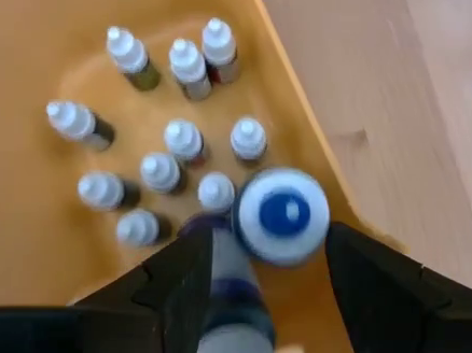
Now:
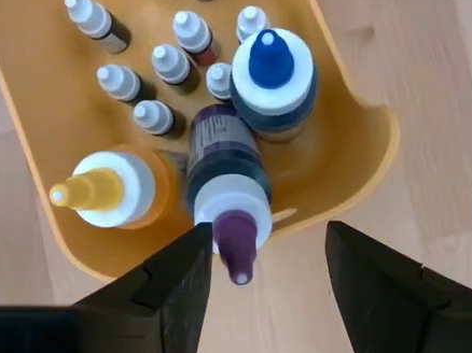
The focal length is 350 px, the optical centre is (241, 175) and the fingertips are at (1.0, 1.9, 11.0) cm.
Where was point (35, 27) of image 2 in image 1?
[9, 133]
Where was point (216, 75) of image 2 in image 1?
[209, 190]
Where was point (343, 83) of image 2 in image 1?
[351, 212]
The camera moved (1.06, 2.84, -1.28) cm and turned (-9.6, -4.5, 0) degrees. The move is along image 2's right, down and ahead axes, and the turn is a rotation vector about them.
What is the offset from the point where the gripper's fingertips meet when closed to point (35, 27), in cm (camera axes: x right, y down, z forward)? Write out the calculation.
In image 1: (9, 133)
Lens distortion: small
Without the rotation = (9, 133) rotated by (9.6, 4.5, 0) degrees = (40, 75)
Disparity in y = 75 − 27 = 48 px
Pixels from centre = 75 − 175 = -100 px
Depth = (focal length × move down − pixels from centre × move ahead) ÷ disparity = (350 × 2.84 − (-100) × (-1.28)) ÷ 48 = (994 − 128) ÷ 48 = 866 ÷ 48 = 18.0 cm
Right of the camera = (x − centre x) × depth ÷ focal length = (35 − 241) × 18.0 ÷ 350 = -10.6 cm
Down from the camera = (y − centre y) × depth ÷ focal length = (27 − 175) × 18.0 ÷ 350 = -7.6 cm
From the fingertips = (right, down, depth) − fingertips = (-10.6, -7.6, 18.0) − (1.0, 1.9, 11.0) = (-11.6, -9.5, 7.0) cm
Would the fingertips close on that exact spot? no
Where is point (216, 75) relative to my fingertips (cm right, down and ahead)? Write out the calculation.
In image 1: (209, 190)
Lens distortion: small
Without the rotation = (209, 190) rotated by (9.6, 4.5, 0) degrees = (237, 131)
Disparity in y = 131 − 75 = 56 px
Pixels from centre = 131 − 175 = -44 px
Depth = (focal length × move down − pixels from centre × move ahead) ÷ disparity = (350 × 2.84 − (-44) × (-1.28)) ÷ 56 = (994 − 56.32) ÷ 56 = 937.68 ÷ 56 = 16.7 cm
Right of the camera = (x − centre x) × depth ÷ focal length = (216 − 241) × 16.7 ÷ 350 = -1.2 cm
Down from the camera = (y − centre y) × depth ÷ focal length = (75 − 175) × 16.7 ÷ 350 = -4.8 cm
From the fingertips = (right, down, depth) − fingertips = (-1.2, -4.8, 16.7) − (1.0, 1.9, 11.0) = (-2.2, -6.7, 5.7) cm
Would the fingertips close on that exact spot? no
